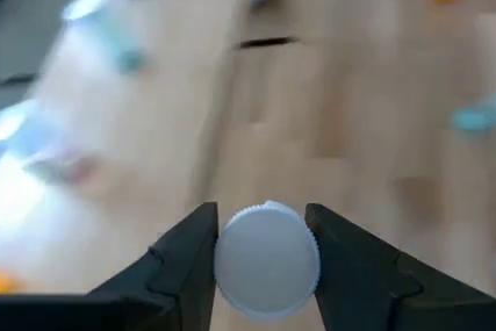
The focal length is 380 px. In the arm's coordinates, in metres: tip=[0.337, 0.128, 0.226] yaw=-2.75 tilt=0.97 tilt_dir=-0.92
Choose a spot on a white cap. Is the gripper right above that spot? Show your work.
White cap: pixel (266, 260)
Spot straight below the gripper: (268, 222)
Gap right in the picture ≈ 0.004 m
Gap up in the picture ≈ -0.017 m
Picture right, in the arm's axes = (cos(yaw), sin(yaw)) = (cos(-2.75), sin(-2.75)) = (-0.924, -0.382)
Picture up, in the arm's axes = (-sin(yaw), cos(yaw)) = (0.382, -0.924)
Move = gap right * picture right + gap up * picture up = 0.004 * (-0.924, -0.382) + (-0.017) * (0.382, -0.924) = (-0.010, 0.014) m
New position = tip + move = (0.337, 0.128) + (-0.010, 0.014) = (0.327, 0.142) m
Length of the move = sqrt((-0.010)^2 + 0.014^2) = 0.017 m
Lined up (within 0.02 m)? 0.017 < 0.02, so yes
